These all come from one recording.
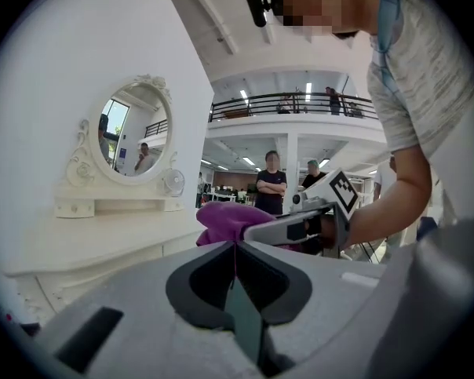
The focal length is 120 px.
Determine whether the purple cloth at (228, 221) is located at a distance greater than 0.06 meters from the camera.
Yes
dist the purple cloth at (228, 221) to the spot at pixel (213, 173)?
4.99 meters
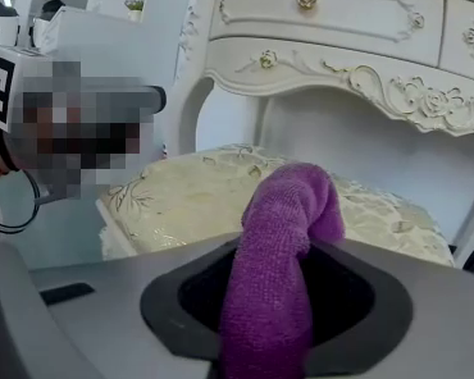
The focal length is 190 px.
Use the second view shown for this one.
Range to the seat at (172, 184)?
0.19 meters
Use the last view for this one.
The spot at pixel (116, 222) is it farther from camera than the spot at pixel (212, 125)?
No
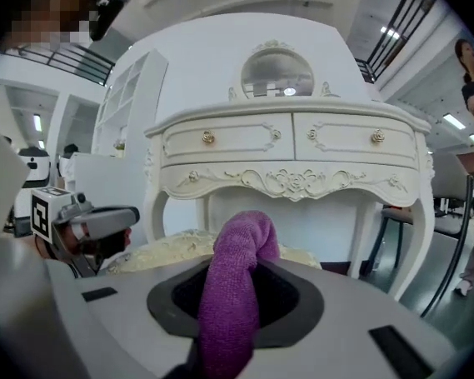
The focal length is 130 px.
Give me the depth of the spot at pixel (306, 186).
0.26 meters
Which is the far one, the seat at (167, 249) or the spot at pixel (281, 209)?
The spot at pixel (281, 209)
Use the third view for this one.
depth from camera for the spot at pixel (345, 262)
0.55 meters
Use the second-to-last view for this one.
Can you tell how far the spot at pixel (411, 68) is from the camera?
0.15 meters
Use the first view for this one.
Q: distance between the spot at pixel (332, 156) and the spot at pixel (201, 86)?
3.96 meters
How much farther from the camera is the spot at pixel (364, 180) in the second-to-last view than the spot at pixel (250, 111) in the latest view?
0.35 meters
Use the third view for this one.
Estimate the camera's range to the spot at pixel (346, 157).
0.23 meters
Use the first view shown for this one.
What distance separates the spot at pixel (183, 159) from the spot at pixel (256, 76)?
3.91 meters
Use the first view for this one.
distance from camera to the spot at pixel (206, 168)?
4.73 meters
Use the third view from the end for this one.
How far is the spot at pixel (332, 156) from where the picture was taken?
3.05 meters
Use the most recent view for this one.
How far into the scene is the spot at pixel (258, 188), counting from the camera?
0.29 meters
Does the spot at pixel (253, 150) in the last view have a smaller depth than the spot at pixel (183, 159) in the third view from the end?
Yes
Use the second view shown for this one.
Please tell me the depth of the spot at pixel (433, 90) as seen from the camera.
0.15 meters
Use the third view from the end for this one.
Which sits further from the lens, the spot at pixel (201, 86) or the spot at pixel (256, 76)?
The spot at pixel (256, 76)
